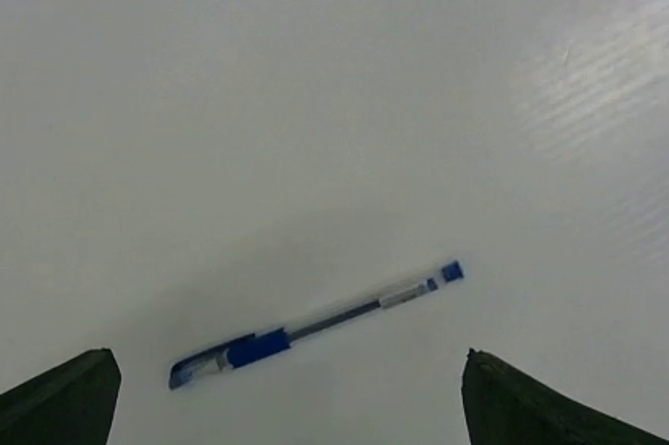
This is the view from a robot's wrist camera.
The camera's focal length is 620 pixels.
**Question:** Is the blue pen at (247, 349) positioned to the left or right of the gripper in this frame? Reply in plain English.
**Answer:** Left, as far as I can tell.

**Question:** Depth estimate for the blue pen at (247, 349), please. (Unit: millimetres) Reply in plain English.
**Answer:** It's roughly 288 mm from the lens.

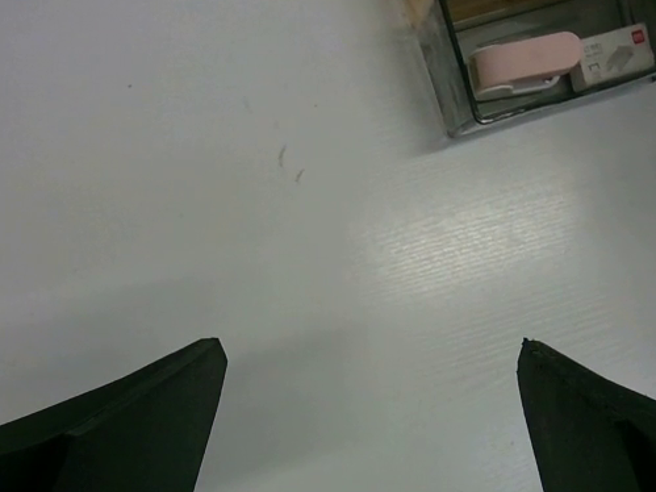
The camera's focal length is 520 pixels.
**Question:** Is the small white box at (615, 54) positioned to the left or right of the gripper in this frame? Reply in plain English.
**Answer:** Right, as far as I can tell.

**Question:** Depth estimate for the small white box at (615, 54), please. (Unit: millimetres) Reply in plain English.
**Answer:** It's roughly 340 mm from the lens.

